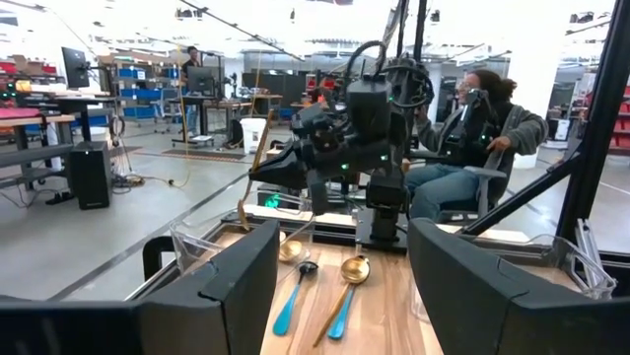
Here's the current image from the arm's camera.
The table at pixel [394, 306] appears at a camera distance of 1.7ft.
From the lens, the surface at [291, 304] is about 1.6ft away.
The camera is separated from the surface at [296, 49] by 17.2ft.
Of the surface at [278, 176] and the surface at [288, 74], the camera is farther from the surface at [288, 74].
Relative to the camera, the surface at [48, 241] sits at a depth of 8.1ft.
The distance between the lens and the surface at [311, 16] is 16.4ft.
The surface at [196, 61] lies at roughly 17.3ft from the camera.
